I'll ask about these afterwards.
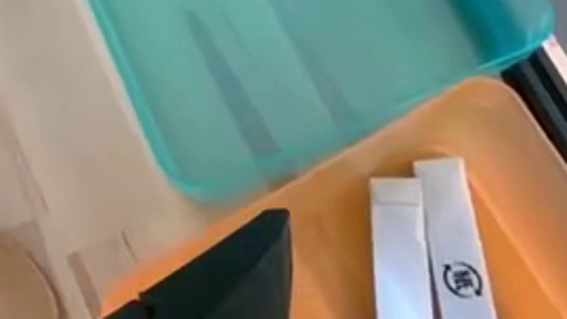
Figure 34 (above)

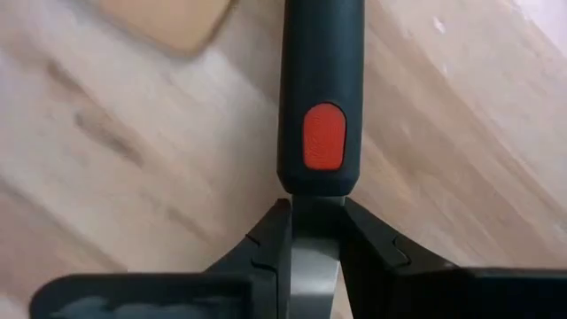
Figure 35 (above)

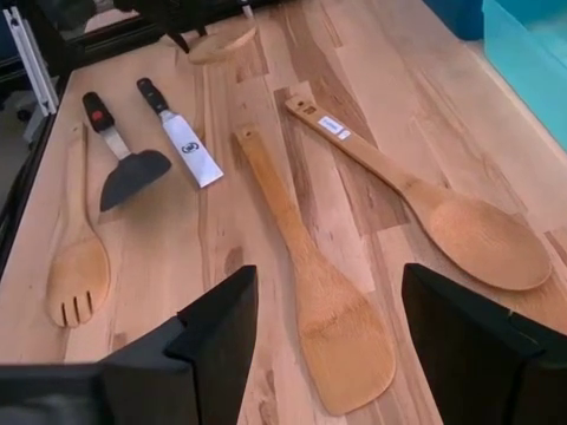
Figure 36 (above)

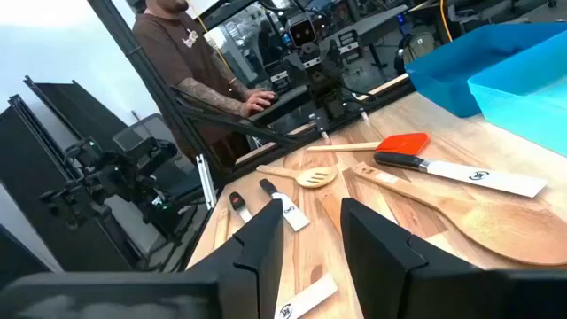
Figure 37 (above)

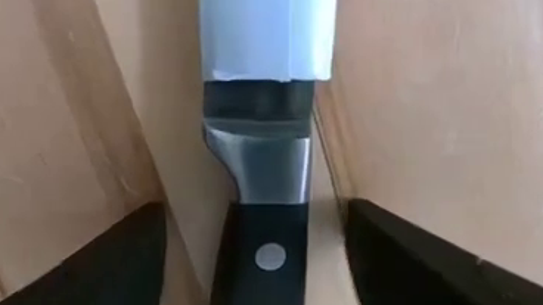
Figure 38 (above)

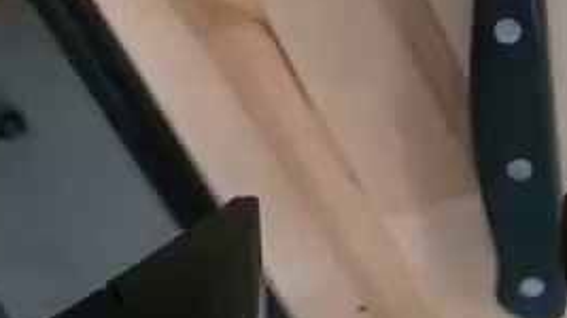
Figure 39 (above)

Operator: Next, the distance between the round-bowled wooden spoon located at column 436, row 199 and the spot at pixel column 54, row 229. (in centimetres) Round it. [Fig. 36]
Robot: 39
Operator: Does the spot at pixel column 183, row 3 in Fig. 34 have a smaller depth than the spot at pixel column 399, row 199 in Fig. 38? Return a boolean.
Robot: False
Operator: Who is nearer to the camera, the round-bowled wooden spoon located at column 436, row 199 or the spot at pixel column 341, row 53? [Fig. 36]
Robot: round-bowled wooden spoon located at column 436, row 199
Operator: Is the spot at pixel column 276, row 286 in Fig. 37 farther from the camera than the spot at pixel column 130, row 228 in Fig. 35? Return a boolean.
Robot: False
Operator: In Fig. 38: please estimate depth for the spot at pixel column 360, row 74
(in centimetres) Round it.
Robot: 9
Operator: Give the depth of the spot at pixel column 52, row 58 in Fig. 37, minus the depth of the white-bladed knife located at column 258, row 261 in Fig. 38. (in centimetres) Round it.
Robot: 247
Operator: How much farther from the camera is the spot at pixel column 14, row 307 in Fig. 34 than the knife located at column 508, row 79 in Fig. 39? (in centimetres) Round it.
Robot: 14
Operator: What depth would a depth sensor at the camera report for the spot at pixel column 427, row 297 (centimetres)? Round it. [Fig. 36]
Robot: 9
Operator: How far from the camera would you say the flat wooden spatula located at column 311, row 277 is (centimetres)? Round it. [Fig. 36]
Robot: 31
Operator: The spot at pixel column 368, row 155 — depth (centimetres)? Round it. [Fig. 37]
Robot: 53
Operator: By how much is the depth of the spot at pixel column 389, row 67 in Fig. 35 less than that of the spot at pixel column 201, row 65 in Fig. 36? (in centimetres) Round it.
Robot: 43
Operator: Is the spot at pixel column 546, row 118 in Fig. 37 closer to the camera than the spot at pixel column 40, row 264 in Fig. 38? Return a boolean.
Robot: False
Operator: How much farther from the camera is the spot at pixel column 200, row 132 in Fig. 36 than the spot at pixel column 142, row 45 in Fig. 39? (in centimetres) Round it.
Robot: 24
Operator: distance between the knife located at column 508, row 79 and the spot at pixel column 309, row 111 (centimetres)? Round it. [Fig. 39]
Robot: 6
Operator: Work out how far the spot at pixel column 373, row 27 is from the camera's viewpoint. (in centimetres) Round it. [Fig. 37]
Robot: 108
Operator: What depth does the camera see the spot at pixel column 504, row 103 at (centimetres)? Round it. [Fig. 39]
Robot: 17
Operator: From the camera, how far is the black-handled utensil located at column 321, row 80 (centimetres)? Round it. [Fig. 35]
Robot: 8
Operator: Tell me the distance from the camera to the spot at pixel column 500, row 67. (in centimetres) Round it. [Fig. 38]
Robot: 9
